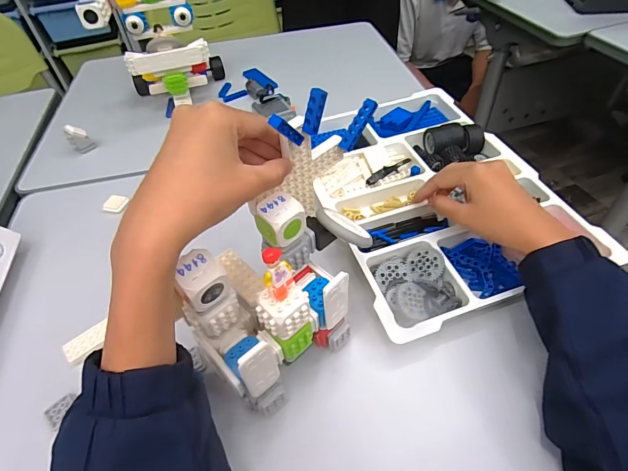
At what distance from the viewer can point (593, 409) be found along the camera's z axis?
0.279 metres

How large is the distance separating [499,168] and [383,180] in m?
0.168

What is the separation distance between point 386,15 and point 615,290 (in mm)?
1096

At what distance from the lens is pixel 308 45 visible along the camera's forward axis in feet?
2.798

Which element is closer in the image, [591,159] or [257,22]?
[257,22]

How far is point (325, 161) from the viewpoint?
0.337 m

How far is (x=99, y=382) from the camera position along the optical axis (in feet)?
0.685

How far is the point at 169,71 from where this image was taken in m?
0.646

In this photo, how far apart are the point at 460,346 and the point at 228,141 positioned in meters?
0.290

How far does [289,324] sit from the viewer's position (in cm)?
28.6

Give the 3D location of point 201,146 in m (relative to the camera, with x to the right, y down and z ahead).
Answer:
(-0.066, -0.052, 0.227)

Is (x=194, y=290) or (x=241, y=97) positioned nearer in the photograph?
(x=194, y=290)

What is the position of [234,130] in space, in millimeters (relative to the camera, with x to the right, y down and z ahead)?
(-51, -67, 243)

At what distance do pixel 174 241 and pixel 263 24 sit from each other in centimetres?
127.3

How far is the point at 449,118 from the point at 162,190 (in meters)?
0.518

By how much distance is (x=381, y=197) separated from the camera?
500 millimetres

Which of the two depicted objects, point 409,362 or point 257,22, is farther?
point 257,22

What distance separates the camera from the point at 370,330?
1.307 feet

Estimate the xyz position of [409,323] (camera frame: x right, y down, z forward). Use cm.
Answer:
(9.2, 8.5, 37.1)

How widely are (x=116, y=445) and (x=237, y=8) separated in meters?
1.345

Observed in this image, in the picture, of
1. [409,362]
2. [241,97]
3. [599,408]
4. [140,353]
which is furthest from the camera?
[241,97]

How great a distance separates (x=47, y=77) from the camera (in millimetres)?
1227

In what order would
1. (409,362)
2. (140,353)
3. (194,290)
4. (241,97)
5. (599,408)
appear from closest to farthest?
(140,353) → (194,290) → (599,408) → (409,362) → (241,97)
